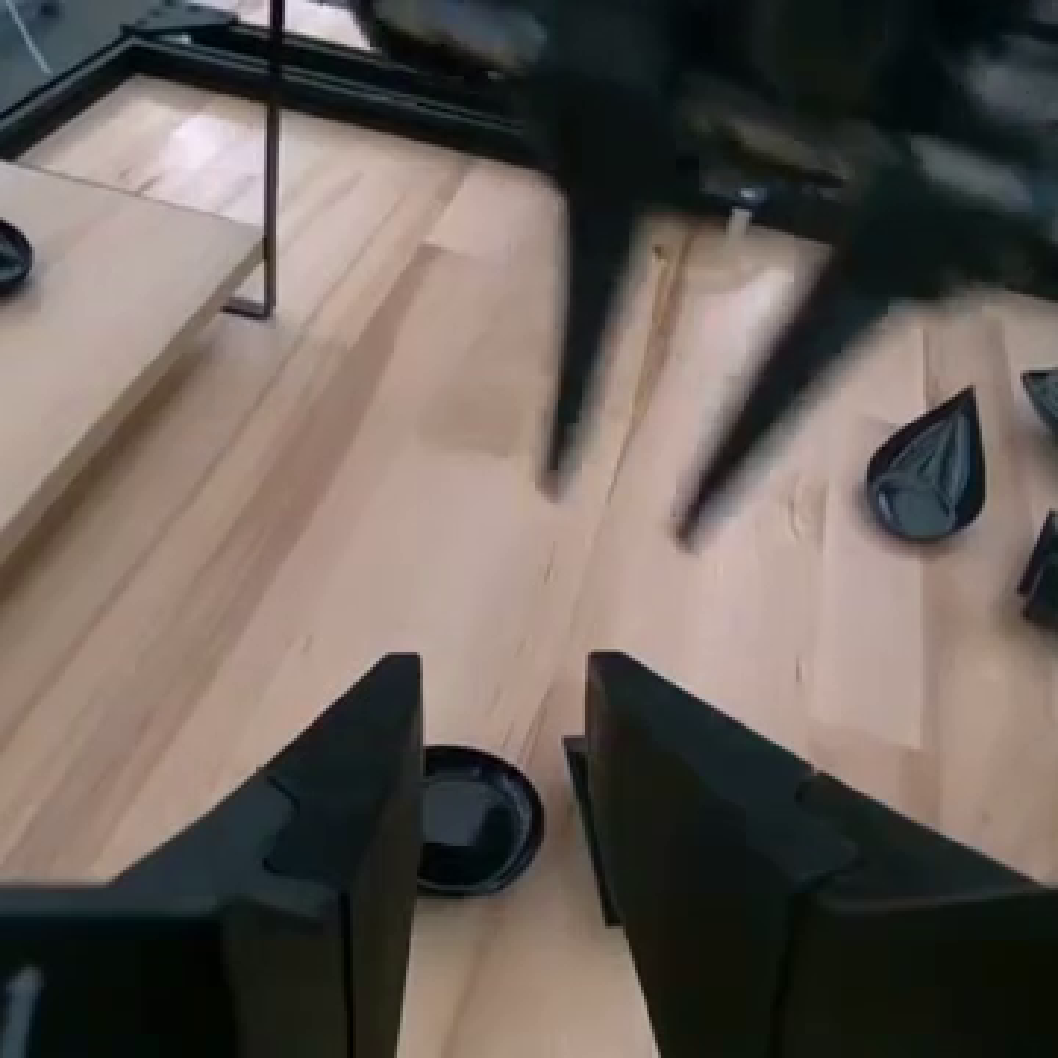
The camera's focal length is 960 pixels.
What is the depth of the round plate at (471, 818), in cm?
30.0
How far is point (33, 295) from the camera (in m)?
0.399
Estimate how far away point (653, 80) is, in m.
0.172
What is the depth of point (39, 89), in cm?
58.7
